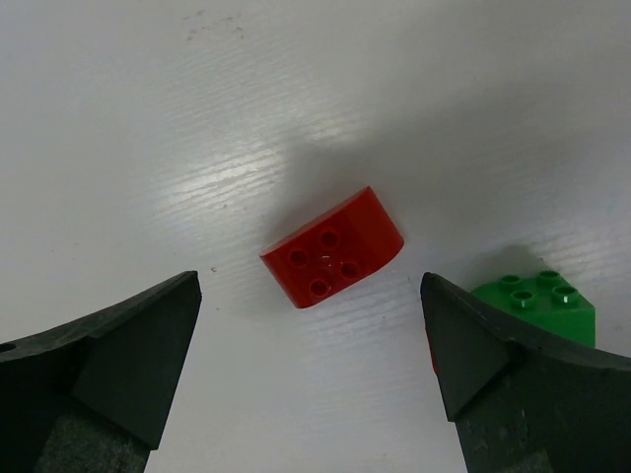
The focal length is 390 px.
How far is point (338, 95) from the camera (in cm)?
16.7
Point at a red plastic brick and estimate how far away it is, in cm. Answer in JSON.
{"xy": [351, 240], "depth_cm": 16.5}
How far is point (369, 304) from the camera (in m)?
0.193
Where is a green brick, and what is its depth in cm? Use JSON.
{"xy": [544, 301], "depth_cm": 15.6}
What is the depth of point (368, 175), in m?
0.175
